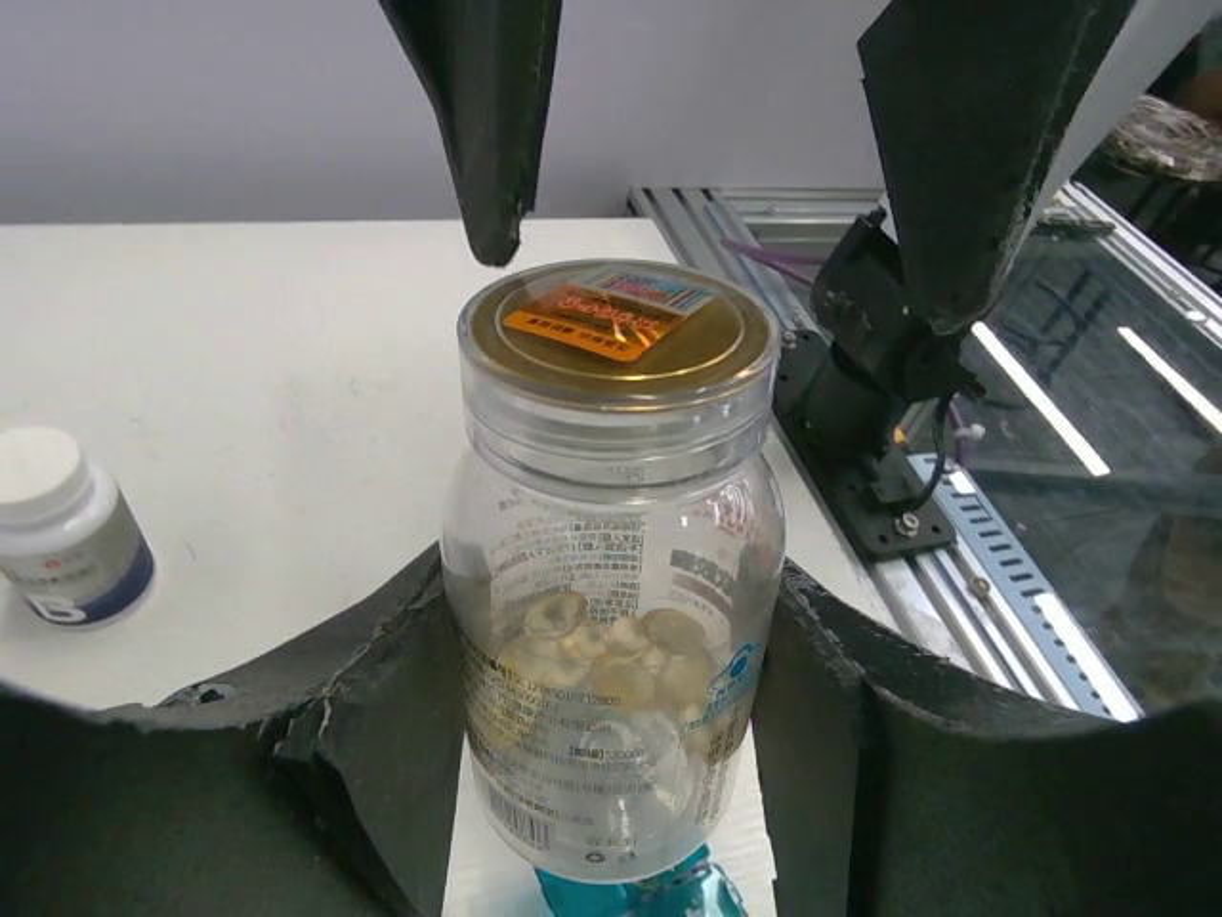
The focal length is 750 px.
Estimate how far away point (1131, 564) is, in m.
0.481
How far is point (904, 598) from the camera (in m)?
0.428
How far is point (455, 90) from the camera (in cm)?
10.4
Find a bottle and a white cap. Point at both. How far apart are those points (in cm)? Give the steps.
Bottle: pixel (613, 539), depth ≈ 8.8 cm
White cap: pixel (44, 469), depth ≈ 28.1 cm
Offset across the image ≈ 21.6 cm
Depth offset = 28.1 - 8.8 = 19.3 cm
Distance = sqrt(offset across the image^2 + depth offset^2) = sqrt(21.6^2 + 19.3^2) = 29.0 cm
